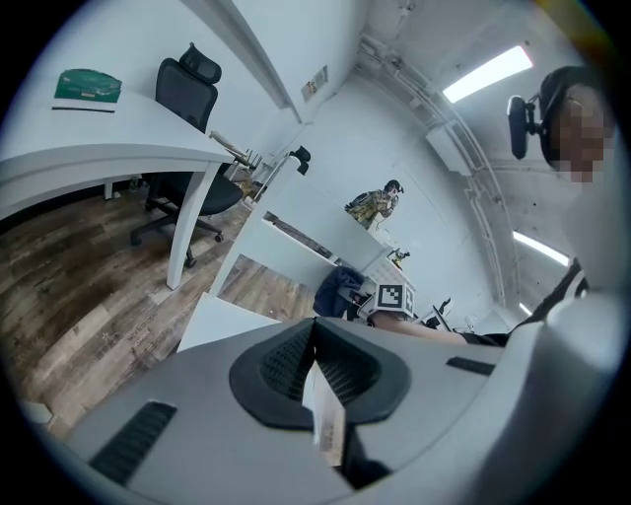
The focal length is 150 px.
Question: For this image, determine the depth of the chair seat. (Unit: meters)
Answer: Roughly 0.716 metres

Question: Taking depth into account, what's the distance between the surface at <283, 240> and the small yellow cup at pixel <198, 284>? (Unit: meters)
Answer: No small yellow cup in view

